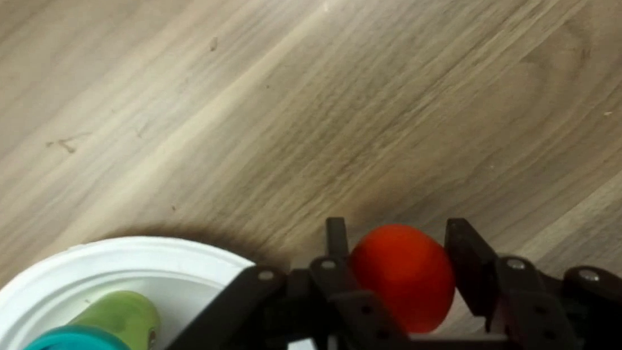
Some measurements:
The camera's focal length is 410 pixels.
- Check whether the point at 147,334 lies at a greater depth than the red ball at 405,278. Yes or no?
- Yes
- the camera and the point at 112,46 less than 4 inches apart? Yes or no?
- No
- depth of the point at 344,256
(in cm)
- 13.1 centimeters
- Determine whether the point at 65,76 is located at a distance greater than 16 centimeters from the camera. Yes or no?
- Yes
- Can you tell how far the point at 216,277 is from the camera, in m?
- 0.207 meters
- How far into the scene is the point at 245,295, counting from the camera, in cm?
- 10.8 centimeters
